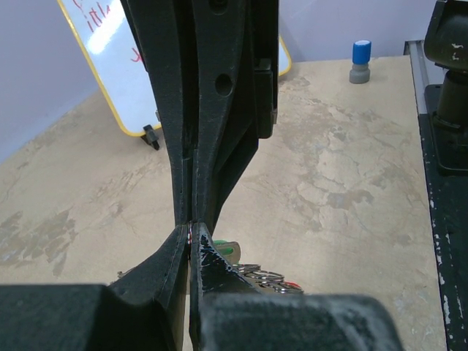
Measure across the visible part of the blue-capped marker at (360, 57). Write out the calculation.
Physical size ≈ 6.9 cm
Edges: (359, 83), (361, 40)
Size in pixels = sqrt((361 - 359)^2 + (83 - 40)^2) = 43 px
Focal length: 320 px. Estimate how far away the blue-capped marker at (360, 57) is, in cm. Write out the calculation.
Depth = focal length * physical size / size in pixels = 320 * 6.9 / 43 = 51.3 cm
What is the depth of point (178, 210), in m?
0.153
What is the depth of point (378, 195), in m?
0.339
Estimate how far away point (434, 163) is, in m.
0.352
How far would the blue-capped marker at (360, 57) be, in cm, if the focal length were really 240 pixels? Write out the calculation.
Depth = focal length * physical size / size in pixels = 240 * 6.9 / 43 = 38.5 cm
